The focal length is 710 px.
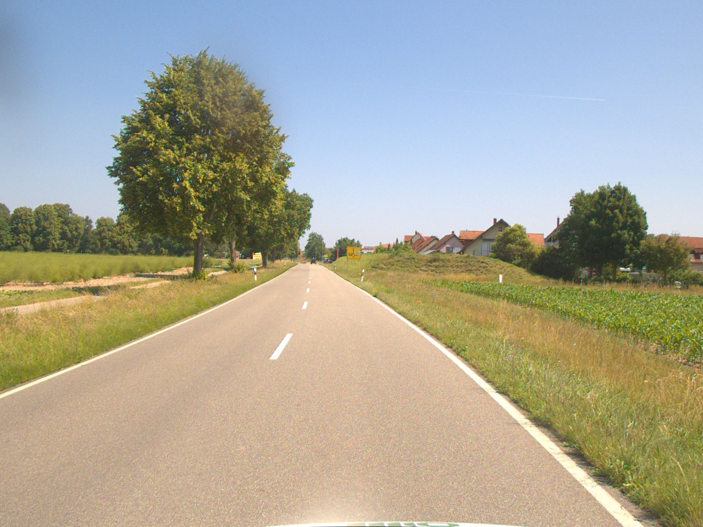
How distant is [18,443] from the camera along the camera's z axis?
6128 millimetres

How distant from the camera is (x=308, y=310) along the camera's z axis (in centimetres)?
2234

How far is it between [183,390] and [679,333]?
1716 cm

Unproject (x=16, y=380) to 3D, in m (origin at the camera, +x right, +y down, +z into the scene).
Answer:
(-4.27, 1.43, 9.14)

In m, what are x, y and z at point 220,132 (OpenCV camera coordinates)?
(-6.72, -6.39, 36.50)

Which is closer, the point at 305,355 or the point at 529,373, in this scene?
the point at 529,373

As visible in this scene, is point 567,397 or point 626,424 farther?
point 567,397

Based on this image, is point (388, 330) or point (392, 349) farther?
point (388, 330)

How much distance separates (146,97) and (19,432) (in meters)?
32.7

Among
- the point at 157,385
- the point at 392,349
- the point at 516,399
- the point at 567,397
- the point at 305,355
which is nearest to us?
the point at 567,397

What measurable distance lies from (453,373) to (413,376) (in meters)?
0.60

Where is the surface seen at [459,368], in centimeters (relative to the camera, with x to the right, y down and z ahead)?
(157, 146, 1028)

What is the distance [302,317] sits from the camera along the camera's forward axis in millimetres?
19654

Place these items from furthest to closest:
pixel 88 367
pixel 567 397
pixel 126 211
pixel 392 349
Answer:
pixel 126 211
pixel 392 349
pixel 88 367
pixel 567 397

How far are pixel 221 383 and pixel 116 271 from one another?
45.5 m

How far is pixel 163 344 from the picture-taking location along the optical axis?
1339cm

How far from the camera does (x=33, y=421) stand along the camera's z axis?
7072mm

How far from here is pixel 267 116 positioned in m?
38.6

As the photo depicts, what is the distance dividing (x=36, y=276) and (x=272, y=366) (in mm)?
37817

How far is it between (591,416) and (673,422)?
4.75 ft

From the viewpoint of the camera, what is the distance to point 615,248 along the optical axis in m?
76.3

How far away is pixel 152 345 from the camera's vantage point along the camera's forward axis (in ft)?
43.7

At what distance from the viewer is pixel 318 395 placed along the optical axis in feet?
26.8
